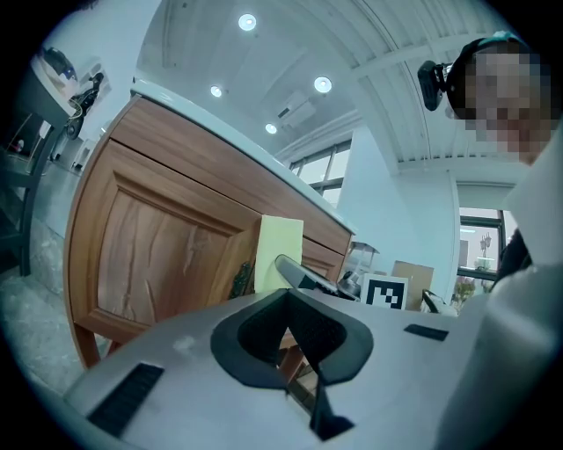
Straight-line distance, the spot at column 303, row 131 to the spot located at column 277, row 252? No need to be exact.
approximately 5.9 m
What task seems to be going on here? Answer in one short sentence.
A gripper seems to be handling a pale yellow sheet next to a cabinet.
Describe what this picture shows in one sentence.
A fisheye view from a gripper shows a pale yellow sheet in front of a brown wooden cabinet, with a person wearing head-mounted gear at the right in a bright room.
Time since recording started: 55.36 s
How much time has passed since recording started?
55.36 seconds
Which is closest to the camera between the spot located at column 277, row 252 and the spot at column 251, row 111?
the spot located at column 277, row 252
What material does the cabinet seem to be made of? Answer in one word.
Wood
What is the depth value of the spot at column 303, row 131? No need to be exact.
approximately 4.6 m
